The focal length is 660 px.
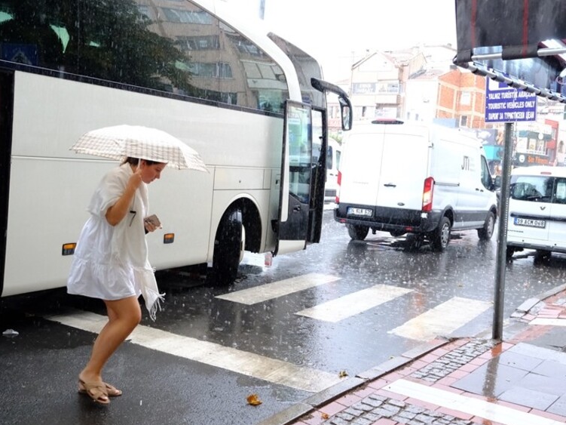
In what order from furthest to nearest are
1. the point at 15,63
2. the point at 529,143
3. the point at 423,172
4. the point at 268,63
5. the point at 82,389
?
the point at 529,143 → the point at 423,172 → the point at 268,63 → the point at 15,63 → the point at 82,389

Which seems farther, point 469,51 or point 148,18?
point 148,18

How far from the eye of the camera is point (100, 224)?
464cm

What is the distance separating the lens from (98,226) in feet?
15.2

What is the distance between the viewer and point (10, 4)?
19.0 ft

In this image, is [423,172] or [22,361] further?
[423,172]

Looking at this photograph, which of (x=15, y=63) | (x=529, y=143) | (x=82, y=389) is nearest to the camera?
(x=82, y=389)

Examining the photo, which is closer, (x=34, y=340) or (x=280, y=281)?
(x=34, y=340)

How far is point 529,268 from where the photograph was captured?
45.7 ft

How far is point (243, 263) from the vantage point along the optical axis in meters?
11.9

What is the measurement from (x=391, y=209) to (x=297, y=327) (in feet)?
23.9

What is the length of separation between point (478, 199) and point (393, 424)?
1338cm

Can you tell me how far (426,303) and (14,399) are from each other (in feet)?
20.5

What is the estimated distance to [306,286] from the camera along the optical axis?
33.2 feet

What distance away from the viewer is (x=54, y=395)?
4945 millimetres

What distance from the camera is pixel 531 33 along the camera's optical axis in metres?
3.50

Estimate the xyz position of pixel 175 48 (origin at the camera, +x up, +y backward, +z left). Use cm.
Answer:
(199, -787, 131)

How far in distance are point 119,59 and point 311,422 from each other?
433 cm

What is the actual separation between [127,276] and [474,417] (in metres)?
2.76

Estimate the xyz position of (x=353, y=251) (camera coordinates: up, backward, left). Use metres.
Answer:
(-0.83, -14.33, -1.50)

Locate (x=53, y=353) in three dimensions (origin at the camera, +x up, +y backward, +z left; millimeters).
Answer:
(-1294, -5949, 2109)

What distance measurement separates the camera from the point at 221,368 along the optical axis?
234 inches

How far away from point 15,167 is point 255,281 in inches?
194
